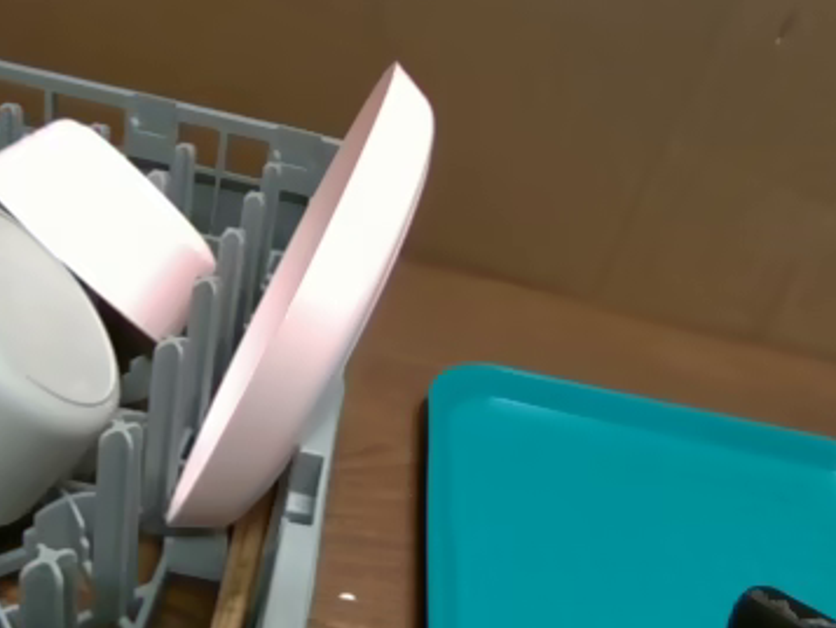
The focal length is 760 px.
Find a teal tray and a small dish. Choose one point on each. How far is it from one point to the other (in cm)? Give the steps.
Teal tray: at (621, 507), depth ≈ 39.5 cm
Small dish: at (324, 289), depth ≈ 21.3 cm
Gap across the image ≈ 17.5 cm
Depth gap = 39.5 − 21.3 = 18.2 cm
Total distance = √(gap across the image² + depth gap²) = √(17.5² + 18.2²) = 25.2 cm
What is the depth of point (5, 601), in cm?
27.0
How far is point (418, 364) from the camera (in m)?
0.48
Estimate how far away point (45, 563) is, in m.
0.17
